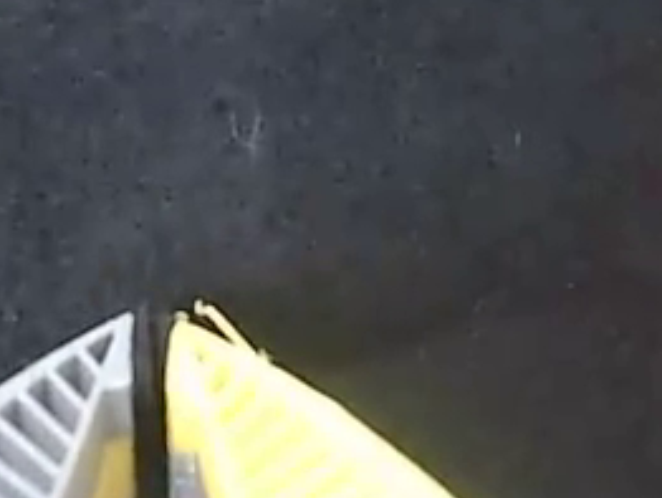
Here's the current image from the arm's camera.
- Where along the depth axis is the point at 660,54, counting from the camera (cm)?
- 13.9 cm
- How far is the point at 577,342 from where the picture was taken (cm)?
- 13.9 cm
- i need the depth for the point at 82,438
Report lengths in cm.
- 10.4 cm
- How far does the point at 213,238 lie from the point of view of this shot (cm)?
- 13.4 cm
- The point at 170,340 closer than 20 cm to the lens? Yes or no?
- Yes
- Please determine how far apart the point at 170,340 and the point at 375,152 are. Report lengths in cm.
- 3.2 cm
